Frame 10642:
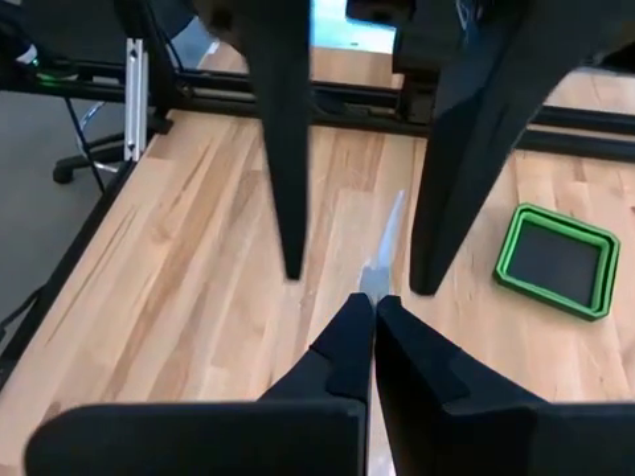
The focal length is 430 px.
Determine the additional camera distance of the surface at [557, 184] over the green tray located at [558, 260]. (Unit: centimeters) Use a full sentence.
The depth of the surface at [557, 184] exceeds that of the green tray located at [558, 260] by 7.2 cm.
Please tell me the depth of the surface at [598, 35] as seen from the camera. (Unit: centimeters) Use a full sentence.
The distance between the lens and the surface at [598, 35] is 8.7 cm.
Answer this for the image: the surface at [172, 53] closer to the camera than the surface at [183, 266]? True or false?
False.
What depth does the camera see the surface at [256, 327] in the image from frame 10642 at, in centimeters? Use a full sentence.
The camera is separated from the surface at [256, 327] in the image from frame 10642 by 43.5 cm.
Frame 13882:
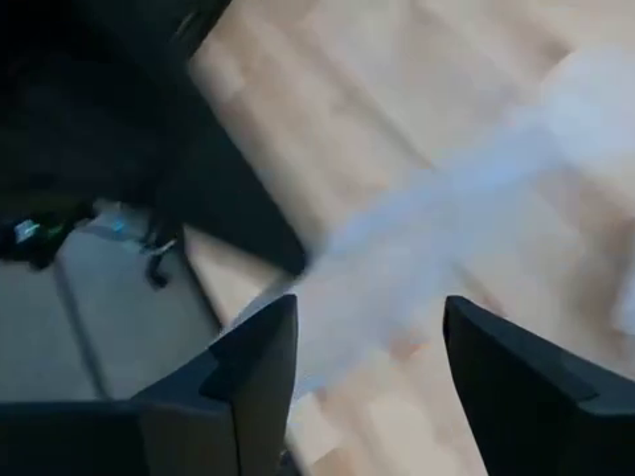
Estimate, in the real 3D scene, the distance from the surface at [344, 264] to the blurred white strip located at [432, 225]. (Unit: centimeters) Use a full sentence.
The blurred white strip located at [432, 225] lies at a distance from the surface at [344, 264] of about 9.1 cm.
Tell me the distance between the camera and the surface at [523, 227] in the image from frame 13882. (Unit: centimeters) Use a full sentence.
The camera is separated from the surface at [523, 227] in the image from frame 13882 by 31.6 cm.
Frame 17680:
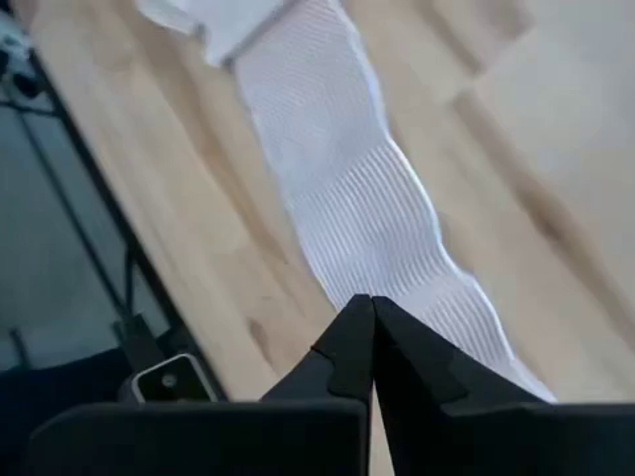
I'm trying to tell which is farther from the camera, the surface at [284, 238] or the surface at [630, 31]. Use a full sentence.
Looking at the surface at [284, 238] and the surface at [630, 31], the one further back is the surface at [284, 238].
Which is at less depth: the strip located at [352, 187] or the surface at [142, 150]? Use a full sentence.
In the comparison between the strip located at [352, 187] and the surface at [142, 150], the closer to the camera is the strip located at [352, 187].
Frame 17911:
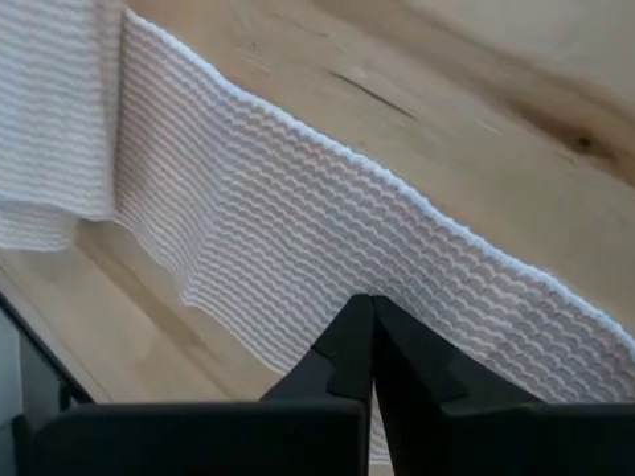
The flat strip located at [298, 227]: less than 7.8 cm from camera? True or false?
False.
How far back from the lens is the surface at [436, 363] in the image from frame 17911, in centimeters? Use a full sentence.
The picture puts the surface at [436, 363] in the image from frame 17911 at a depth of 6.9 cm.
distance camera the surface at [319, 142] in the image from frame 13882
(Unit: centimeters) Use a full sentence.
Measured from the camera, the surface at [319, 142] in the image from frame 13882 is 42.5 cm away.
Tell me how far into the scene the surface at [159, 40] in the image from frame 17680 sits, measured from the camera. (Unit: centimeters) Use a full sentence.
From where the picture was taken, the surface at [159, 40] in the image from frame 17680 is about 27.7 cm away.
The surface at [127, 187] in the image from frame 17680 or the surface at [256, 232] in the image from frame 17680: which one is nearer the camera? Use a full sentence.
Looking at the surface at [127, 187] in the image from frame 17680 and the surface at [256, 232] in the image from frame 17680, the camera sits closer to the surface at [256, 232] in the image from frame 17680.
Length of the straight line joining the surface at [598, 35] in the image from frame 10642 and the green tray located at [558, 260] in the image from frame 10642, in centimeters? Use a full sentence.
The real-world distance between the surface at [598, 35] in the image from frame 10642 and the green tray located at [558, 260] in the image from frame 10642 is approximately 42.5 cm.
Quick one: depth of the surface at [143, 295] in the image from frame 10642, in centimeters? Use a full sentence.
The picture puts the surface at [143, 295] in the image from frame 10642 at a depth of 46.1 cm.
